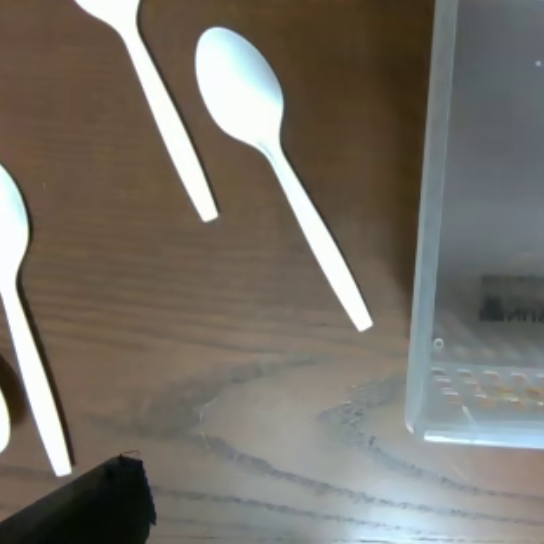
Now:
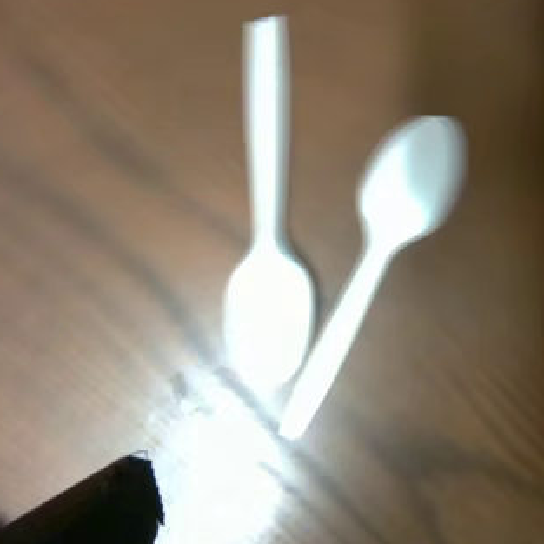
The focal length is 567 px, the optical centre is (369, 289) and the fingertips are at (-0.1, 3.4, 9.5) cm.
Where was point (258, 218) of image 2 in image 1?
out of view
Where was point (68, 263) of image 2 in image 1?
out of view
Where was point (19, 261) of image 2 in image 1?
out of view
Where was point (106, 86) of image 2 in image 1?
out of view
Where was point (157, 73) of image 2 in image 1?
out of view
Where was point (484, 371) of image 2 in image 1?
[164, 307]
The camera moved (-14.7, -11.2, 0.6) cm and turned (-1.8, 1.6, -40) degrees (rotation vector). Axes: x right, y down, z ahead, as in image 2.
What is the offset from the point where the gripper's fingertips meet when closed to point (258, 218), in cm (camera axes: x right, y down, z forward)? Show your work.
Same point in image 1: out of view, so can't triangulate
Depth by eye ≈ 26.9 cm
Right of the camera = (x − centre x) × depth ÷ focal length = (258 − 369) × 26.9 ÷ 567 = -5.3 cm
Down from the camera = (y − centre y) × depth ÷ focal length = (218 − 289) × 26.9 ÷ 567 = -3.4 cm
From the fingertips = (right, down, depth) − fingertips = (-5.3, -3.4, 26.9) − (-0.1, 3.4, 9.5) = (-5.2, -6.8, 17.4) cm
Between the fingers? no
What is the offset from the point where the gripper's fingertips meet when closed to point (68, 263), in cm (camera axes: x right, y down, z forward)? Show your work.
Same point in image 1: out of view, so can't triangulate
Depth by eye ≈ 27.1 cm
Right of the camera = (x − centre x) × depth ÷ focal length = (68 − 369) × 27.1 ÷ 567 = -14.4 cm
Down from the camera = (y − centre y) × depth ÷ focal length = (263 − 289) × 27.1 ÷ 567 = -1.2 cm
From the fingertips = (right, down, depth) − fingertips = (-14.4, -1.2, 27.1) − (-0.1, 3.4, 9.5) = (-14.3, -4.6, 17.6) cm
Between the fingers? no
